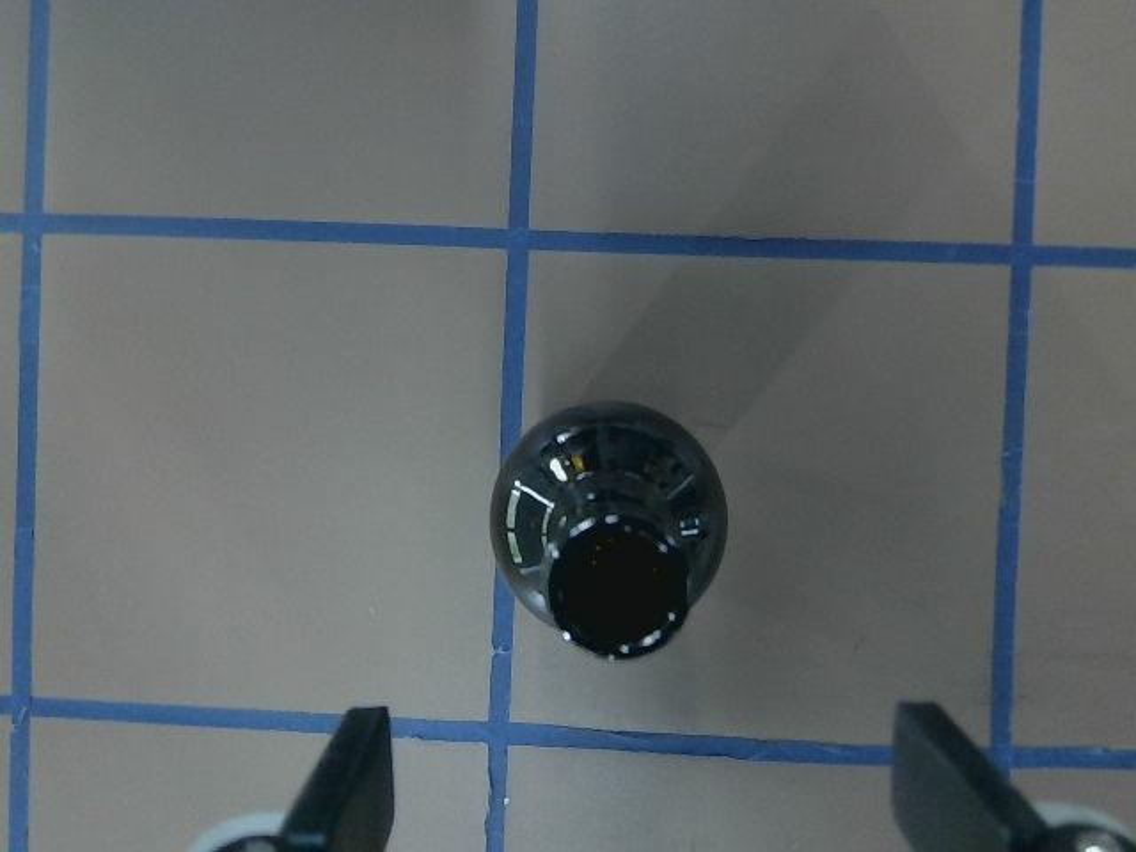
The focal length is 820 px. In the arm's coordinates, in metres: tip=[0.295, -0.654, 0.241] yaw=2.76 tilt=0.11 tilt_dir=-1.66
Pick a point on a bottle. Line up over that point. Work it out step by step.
Bottle: at (609, 549)
Where the gripper would land: (614, 546)
Error right in the image ≈ -0.005 m
Error up in the image ≈ 0.036 m
Image right, in the arm's axes = (cos(yaw), sin(yaw)) = (cos(2.76), sin(2.76)) = (-0.928, 0.372)
Image up, in the arm's axes = (-sin(yaw), cos(yaw)) = (-0.372, -0.928)
Move = error right · image right + error up · image up = -0.005 · (-0.928, 0.372) + 0.036 · (-0.372, -0.928) = (-0.009, -0.035) m
Goal = tip + move = (0.295, -0.654) + (-0.009, -0.035) = (0.286, -0.689) m
Length of the move = √((-0.009)² + (-0.035)²) = 0.036 m
Lined up before moving (within 0.02 m)? 0.036 ≥ 0.02, so no
